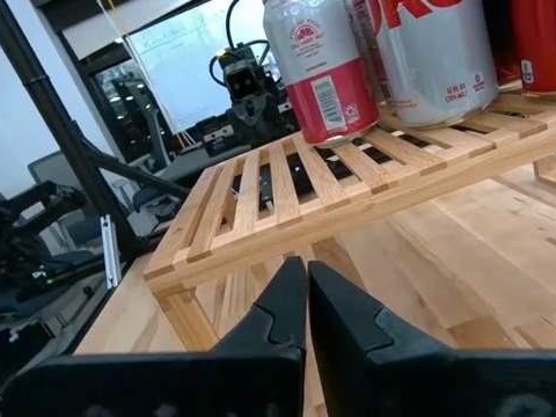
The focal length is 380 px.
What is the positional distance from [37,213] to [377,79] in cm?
90.4

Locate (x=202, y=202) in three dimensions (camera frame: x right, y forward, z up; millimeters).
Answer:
(-65, 321, 5)

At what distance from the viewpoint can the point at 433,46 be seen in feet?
0.730

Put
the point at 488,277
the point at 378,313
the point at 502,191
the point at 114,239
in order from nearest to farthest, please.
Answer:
the point at 378,313, the point at 488,277, the point at 502,191, the point at 114,239

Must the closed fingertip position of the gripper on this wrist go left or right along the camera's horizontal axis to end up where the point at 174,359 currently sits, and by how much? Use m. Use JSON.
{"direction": "left", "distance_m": 0.021}

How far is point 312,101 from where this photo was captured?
0.950ft

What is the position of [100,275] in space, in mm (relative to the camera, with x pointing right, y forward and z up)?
(-384, 807, -144)

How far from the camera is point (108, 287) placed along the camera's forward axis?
0.695m

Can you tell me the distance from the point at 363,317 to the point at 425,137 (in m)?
0.204

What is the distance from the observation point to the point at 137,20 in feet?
11.712

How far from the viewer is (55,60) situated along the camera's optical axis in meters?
3.427

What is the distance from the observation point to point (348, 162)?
0.255 metres

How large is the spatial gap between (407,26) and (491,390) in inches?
9.20

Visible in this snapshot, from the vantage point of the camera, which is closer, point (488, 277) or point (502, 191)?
point (488, 277)

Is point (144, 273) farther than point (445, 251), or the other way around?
point (445, 251)

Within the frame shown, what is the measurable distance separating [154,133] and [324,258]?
3.074 meters

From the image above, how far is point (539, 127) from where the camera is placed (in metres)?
0.192

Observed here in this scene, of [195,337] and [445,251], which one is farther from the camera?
[445,251]

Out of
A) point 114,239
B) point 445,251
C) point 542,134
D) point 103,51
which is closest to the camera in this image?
point 542,134

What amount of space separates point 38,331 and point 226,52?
219.3cm

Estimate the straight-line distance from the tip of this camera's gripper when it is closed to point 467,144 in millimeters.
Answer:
144

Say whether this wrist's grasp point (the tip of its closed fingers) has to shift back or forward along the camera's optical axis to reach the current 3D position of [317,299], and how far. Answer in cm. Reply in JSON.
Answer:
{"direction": "back", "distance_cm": 2.4}

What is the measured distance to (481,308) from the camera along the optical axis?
1.058 feet

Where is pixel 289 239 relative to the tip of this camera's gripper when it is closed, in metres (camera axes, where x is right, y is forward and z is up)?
(-0.005, 0.098, 0.002)

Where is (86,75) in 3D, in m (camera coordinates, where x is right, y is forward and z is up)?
(-1.865, 3.632, 1.290)

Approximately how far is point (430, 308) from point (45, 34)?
4.163 m

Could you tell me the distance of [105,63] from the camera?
12.103 ft
